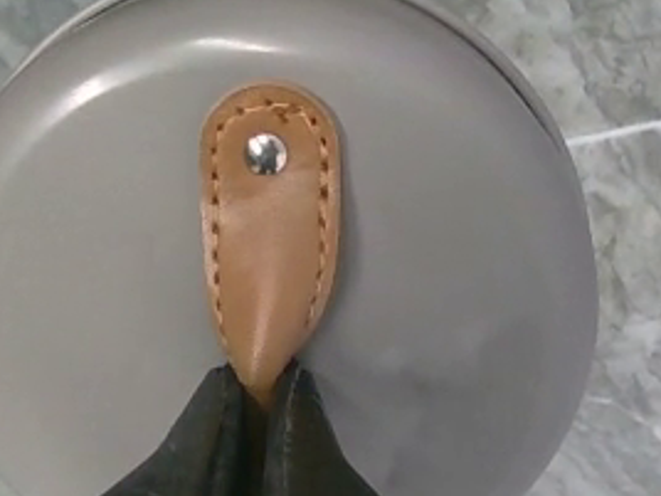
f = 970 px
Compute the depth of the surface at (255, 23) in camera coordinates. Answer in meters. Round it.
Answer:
0.13 m or so.
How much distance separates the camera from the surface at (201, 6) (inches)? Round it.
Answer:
It's roughly 5 in from the lens.
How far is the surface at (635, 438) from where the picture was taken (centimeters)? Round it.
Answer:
The camera is 34 cm from the surface at (635, 438).
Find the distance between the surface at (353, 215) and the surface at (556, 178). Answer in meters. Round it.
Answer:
That's roughly 0.03 m.
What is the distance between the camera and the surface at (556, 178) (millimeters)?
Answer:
Approximately 145 mm.
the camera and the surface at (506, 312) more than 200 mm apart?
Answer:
no
